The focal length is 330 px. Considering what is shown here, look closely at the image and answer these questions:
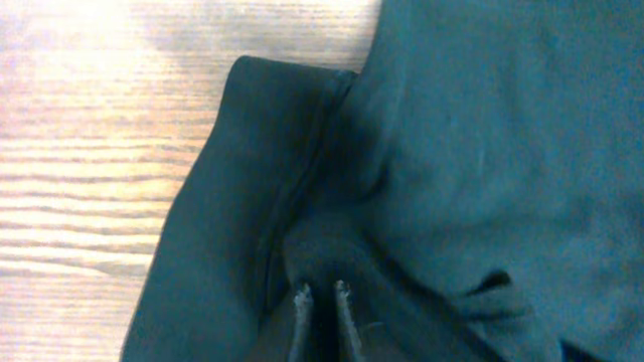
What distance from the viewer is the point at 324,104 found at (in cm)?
19.6

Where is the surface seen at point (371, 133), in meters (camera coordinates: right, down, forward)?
(0.028, -0.028, 0.193)

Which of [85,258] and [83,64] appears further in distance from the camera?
[83,64]

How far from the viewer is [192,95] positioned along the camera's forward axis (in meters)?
0.205

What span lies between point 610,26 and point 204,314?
31.3 centimetres

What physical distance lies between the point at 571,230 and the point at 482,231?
0.052 m

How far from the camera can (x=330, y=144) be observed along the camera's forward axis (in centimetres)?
19.2

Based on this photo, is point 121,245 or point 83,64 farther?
point 83,64

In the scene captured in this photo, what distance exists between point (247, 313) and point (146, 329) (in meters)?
0.053

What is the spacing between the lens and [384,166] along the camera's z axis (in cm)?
19.0

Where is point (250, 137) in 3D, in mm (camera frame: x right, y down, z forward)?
(-44, -26, 195)

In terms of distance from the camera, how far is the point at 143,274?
0.583 ft

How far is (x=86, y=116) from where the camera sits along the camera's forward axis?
7.92 inches

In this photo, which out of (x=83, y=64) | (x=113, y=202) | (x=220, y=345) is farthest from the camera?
(x=83, y=64)

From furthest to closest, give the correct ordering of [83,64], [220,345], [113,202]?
1. [83,64]
2. [113,202]
3. [220,345]

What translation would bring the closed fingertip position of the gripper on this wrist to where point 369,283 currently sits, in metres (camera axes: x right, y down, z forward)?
(0.025, 0.021, 0.079)

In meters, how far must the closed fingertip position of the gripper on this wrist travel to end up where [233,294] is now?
0.095

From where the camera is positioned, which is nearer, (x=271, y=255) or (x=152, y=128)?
(x=271, y=255)

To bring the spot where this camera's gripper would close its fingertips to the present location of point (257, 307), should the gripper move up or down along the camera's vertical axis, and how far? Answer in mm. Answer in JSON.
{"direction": "down", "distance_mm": 33}

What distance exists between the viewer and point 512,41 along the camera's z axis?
0.707 ft

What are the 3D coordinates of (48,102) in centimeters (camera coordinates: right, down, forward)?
(-17.4, -5.0, 20.3)

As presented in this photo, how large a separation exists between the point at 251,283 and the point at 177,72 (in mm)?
140

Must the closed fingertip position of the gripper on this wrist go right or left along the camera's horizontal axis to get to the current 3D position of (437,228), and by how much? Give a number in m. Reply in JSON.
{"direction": "right", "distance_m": 0.063}

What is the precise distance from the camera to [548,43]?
0.707 feet

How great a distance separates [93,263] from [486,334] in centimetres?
21.6

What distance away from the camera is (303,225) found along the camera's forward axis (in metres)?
0.183
